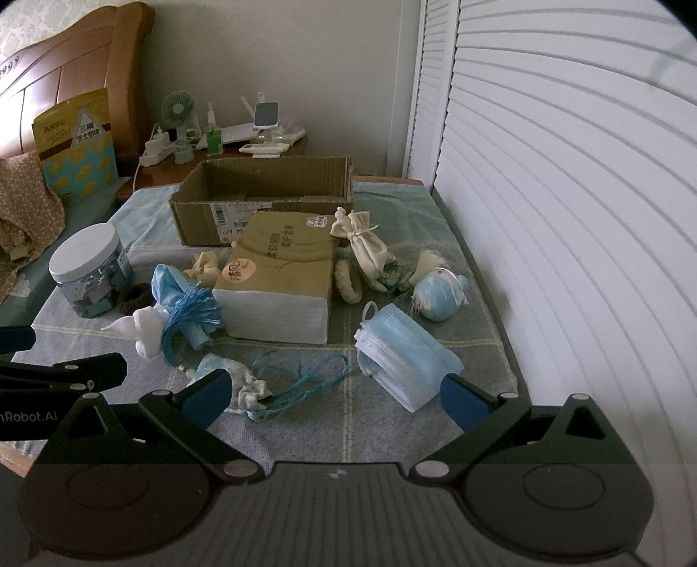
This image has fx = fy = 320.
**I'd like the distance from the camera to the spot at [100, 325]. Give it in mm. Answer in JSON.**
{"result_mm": 291}

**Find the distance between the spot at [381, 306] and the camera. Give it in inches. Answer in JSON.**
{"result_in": 12.5}

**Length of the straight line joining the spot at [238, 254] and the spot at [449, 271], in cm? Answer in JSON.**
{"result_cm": 19.5}

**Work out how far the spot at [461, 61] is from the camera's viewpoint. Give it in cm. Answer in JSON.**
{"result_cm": 38.1}

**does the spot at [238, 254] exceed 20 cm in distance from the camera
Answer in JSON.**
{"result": true}

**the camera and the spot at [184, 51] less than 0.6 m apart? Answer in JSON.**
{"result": false}

